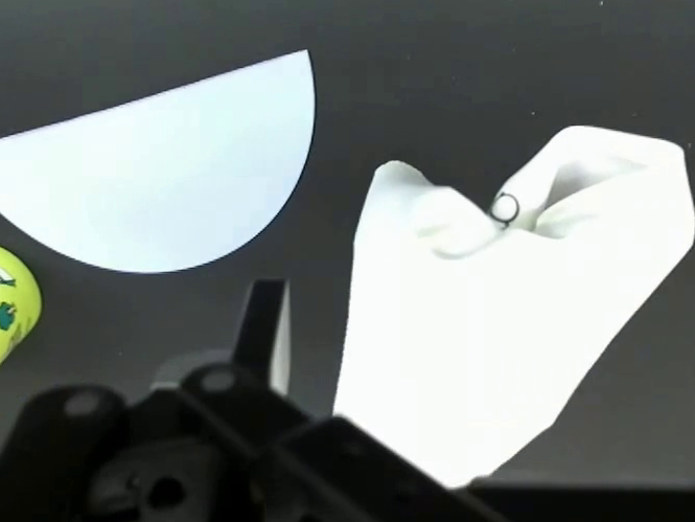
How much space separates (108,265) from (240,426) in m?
0.480

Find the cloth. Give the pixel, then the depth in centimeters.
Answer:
(486, 324), 22.7 centimeters

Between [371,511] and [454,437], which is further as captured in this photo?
[454,437]

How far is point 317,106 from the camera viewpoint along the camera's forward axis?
0.480m

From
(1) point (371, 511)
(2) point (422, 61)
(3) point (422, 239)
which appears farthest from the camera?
(2) point (422, 61)

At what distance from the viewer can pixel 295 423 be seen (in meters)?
0.103

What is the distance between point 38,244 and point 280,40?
24.0cm

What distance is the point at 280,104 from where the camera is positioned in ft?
1.583

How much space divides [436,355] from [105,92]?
0.346 m

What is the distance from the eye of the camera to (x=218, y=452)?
10.7 cm

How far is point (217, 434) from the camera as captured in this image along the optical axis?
0.346 feet

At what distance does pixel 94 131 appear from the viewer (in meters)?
0.510

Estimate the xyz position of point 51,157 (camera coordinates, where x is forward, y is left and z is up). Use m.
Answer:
(0.523, 0.202, 0.071)

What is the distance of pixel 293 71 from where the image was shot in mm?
472

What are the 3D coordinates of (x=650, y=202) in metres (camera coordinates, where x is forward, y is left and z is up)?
(0.230, -0.091, 0.018)

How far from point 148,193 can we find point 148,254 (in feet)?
0.160

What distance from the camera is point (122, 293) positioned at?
1.868ft
